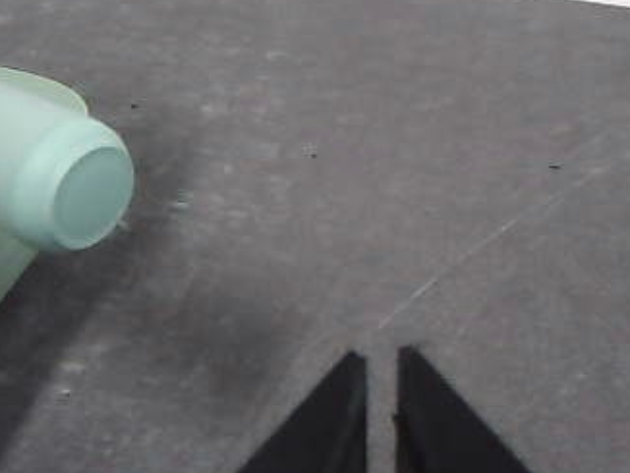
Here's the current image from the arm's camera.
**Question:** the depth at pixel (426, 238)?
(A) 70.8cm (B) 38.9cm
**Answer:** B

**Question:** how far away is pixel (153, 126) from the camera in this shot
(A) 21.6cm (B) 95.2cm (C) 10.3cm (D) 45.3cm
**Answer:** D

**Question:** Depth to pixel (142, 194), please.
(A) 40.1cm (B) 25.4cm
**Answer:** A

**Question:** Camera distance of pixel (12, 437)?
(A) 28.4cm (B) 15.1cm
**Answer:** A

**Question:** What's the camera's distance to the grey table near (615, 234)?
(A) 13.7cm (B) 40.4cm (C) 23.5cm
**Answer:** B

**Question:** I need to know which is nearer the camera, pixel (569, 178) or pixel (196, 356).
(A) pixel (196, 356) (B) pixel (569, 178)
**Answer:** A

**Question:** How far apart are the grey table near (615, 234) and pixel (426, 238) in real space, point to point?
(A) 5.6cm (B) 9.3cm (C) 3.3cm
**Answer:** B

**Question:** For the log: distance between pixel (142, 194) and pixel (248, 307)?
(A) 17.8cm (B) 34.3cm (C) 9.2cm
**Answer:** C

